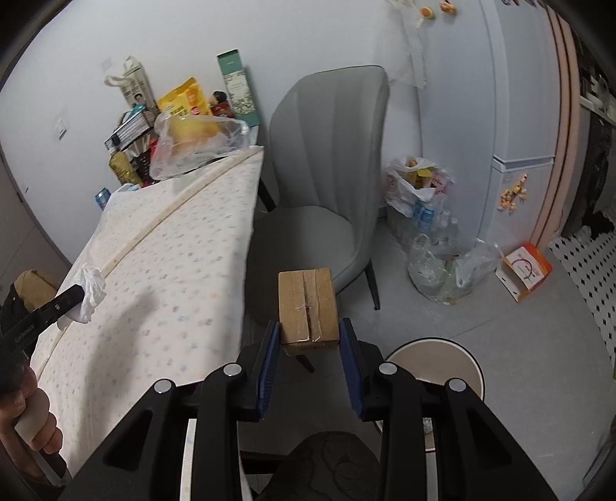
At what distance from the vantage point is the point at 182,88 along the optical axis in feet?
1.778

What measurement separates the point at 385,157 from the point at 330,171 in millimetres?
524

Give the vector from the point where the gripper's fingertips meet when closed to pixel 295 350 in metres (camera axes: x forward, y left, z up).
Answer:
(0.003, 0.008, -0.014)

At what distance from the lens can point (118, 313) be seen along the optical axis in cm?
25.5

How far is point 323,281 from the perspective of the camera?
0.141m

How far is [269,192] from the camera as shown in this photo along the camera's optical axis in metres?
1.078

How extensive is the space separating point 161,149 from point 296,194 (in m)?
0.526

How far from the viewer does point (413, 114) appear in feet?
2.865

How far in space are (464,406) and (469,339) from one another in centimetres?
95.7

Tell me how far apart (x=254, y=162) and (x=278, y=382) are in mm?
807

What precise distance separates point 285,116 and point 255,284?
1.812ft

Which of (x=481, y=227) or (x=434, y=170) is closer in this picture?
(x=481, y=227)

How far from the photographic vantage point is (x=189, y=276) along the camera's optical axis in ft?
0.852

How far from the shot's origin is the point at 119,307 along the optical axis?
262 millimetres

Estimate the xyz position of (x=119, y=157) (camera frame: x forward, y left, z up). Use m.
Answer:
(0.638, 0.746, 0.421)

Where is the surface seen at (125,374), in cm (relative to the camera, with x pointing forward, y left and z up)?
(18.2, 20.2, -12.2)

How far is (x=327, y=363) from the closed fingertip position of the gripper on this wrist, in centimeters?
83.6

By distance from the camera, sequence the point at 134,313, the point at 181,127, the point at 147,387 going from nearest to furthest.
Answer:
the point at 147,387 → the point at 134,313 → the point at 181,127

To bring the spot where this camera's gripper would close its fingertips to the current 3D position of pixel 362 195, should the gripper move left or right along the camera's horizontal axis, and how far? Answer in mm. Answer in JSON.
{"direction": "right", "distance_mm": 123}

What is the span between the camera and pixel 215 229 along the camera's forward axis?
316mm

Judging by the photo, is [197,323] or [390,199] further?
[390,199]

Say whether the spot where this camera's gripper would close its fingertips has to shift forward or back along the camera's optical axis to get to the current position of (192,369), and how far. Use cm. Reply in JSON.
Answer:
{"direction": "forward", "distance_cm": 4.5}

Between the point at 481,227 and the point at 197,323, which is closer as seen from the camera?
the point at 197,323

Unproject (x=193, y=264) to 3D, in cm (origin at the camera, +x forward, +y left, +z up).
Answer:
(27.5, 14.4, 0.0)

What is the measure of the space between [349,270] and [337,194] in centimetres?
26.2

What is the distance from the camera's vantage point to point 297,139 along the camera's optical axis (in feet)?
2.298

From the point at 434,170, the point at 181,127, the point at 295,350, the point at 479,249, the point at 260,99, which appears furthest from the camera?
the point at 434,170
